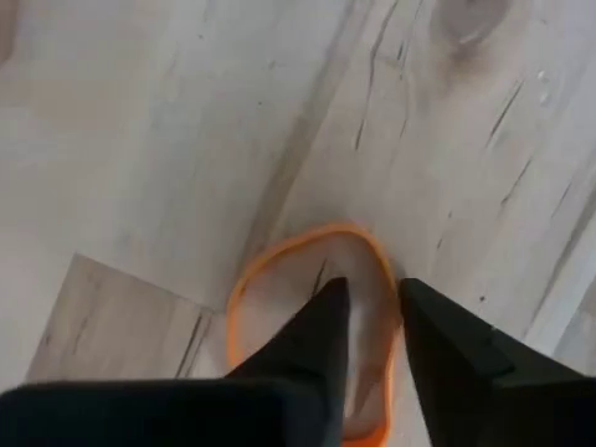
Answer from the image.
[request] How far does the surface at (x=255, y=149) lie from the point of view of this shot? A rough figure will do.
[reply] Maybe 95 millimeters.
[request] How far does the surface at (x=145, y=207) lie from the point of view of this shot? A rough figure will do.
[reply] Maybe 98 millimeters.
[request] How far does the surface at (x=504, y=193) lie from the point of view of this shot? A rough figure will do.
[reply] Maybe 95 millimeters.
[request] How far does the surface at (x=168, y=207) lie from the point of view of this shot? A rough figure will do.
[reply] Maybe 98 millimeters.
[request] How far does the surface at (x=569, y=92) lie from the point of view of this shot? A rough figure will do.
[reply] Maybe 90 millimeters.
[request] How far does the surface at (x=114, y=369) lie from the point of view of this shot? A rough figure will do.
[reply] Maybe 105 millimeters.
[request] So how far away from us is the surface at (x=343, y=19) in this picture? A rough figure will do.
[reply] I'd say 89 millimeters.
